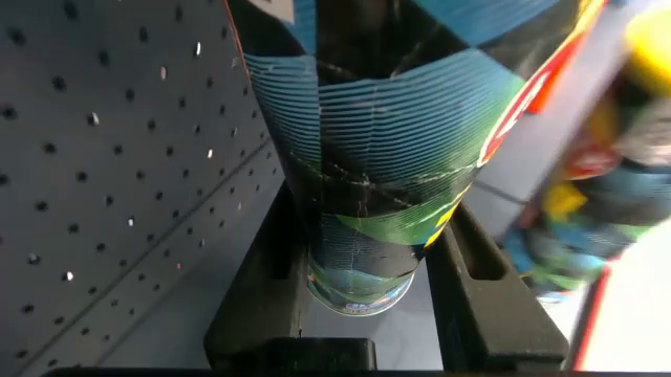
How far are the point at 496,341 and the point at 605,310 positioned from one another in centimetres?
28.3

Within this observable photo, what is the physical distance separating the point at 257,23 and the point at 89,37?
18.6 centimetres

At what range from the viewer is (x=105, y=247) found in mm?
233

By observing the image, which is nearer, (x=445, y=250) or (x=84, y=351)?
(x=445, y=250)

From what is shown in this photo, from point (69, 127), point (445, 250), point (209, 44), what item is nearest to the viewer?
point (445, 250)

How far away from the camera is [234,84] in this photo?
10.53 inches

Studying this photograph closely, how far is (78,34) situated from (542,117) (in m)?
0.443

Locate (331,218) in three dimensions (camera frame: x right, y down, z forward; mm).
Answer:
(-1, 6, 72)

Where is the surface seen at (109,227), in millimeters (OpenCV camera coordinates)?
(-150, 25, 230)

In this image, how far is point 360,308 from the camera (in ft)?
0.400

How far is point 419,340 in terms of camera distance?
263 millimetres

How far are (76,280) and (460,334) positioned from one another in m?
0.249

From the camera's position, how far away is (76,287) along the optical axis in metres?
0.227

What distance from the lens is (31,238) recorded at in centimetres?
19.3

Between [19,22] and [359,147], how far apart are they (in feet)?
0.621

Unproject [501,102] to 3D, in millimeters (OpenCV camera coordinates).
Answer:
(22, -12, 47)

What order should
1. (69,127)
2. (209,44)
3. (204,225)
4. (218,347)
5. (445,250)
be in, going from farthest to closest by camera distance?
(204,225) → (209,44) → (69,127) → (445,250) → (218,347)

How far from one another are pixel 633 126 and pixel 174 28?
0.240 meters

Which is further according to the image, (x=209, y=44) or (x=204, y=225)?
(x=204, y=225)

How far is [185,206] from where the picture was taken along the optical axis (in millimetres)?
276

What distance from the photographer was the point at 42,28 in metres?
0.162

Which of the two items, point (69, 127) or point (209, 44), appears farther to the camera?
point (209, 44)

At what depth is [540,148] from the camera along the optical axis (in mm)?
381
